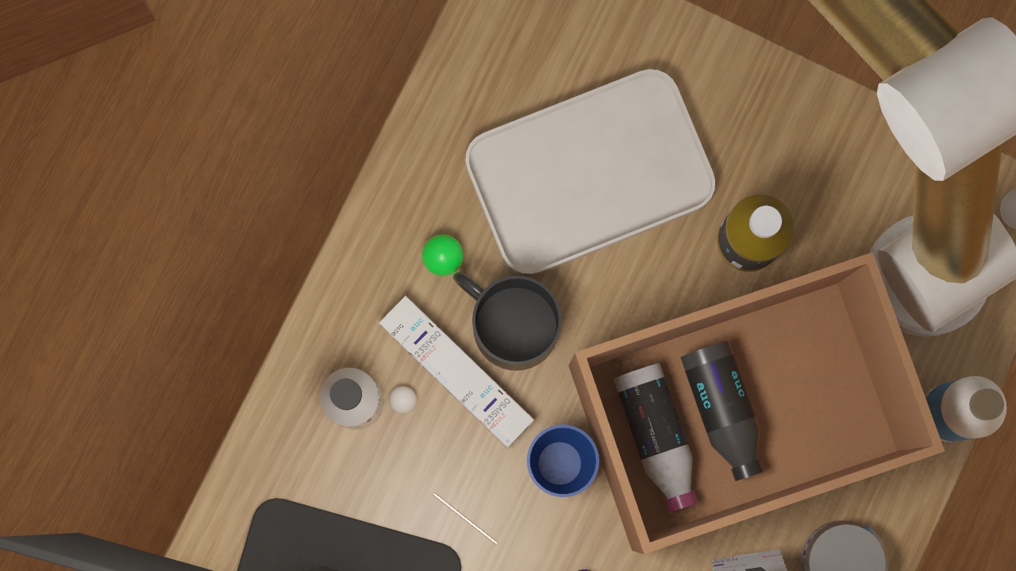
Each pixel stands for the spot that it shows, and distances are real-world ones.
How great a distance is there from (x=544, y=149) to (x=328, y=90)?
29.72 inches

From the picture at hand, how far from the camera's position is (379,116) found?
272.3 cm

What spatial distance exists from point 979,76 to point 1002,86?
1.9cm

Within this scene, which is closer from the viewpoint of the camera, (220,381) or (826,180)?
(826,180)

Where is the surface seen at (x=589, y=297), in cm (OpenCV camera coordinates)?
(8.4, 1.3, 202.7)

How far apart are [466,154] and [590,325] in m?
0.22

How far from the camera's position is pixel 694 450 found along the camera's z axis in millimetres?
2007

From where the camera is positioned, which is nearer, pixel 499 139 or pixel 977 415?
pixel 977 415

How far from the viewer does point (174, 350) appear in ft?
8.81

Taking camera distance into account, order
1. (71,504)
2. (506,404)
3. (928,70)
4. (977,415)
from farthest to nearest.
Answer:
(71,504) > (506,404) > (977,415) > (928,70)

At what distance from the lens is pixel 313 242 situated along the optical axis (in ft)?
8.87

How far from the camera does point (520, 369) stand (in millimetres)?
2000

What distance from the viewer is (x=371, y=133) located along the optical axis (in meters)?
2.72

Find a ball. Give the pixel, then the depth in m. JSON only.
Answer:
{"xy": [402, 400], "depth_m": 1.986}

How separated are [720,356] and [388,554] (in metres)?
0.39

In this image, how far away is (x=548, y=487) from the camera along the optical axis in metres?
1.94

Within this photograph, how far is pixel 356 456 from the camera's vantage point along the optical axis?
6.586 ft

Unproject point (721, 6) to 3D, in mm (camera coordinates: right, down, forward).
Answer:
(299, -392, 2744)
